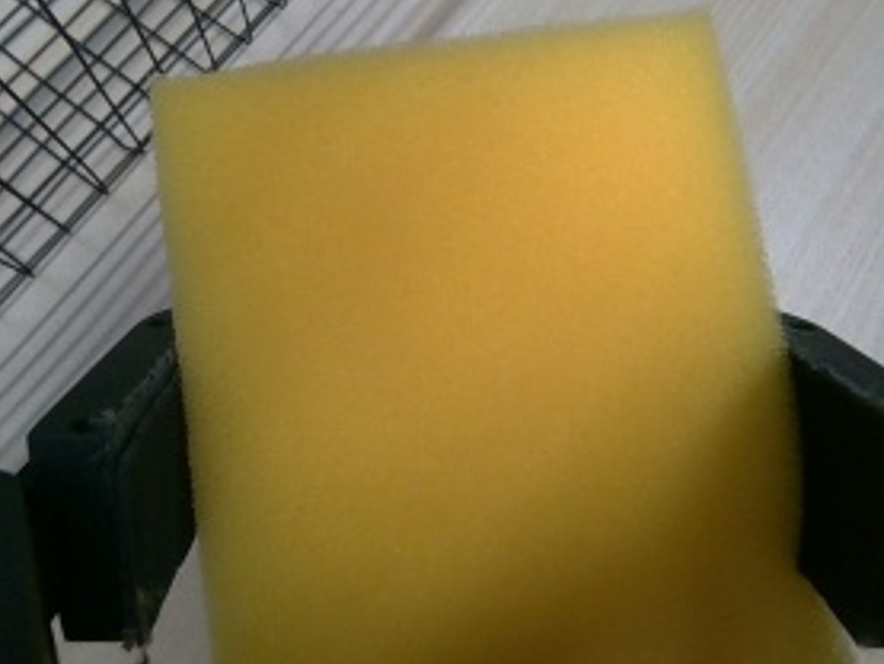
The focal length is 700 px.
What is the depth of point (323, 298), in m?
0.077
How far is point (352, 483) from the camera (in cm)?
7.6
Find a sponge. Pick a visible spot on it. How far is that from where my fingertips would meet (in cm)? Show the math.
Where the fingertips would meet: pixel (467, 343), depth ≈ 11.4 cm
Sponge: pixel (467, 346), depth ≈ 7.7 cm
Forward = object depth − fingertip depth = 7.7 − 11.4 = -3.7 cm
Right of the fingertips ≈ -0.3 cm
Down from the fingertips ≈ -0.2 cm
Straight-line distance = √(forward² + right² + down²) = √((-3.7)² + (-0.3)² + (-0.2)²) = 3.7 cm
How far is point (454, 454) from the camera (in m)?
0.076
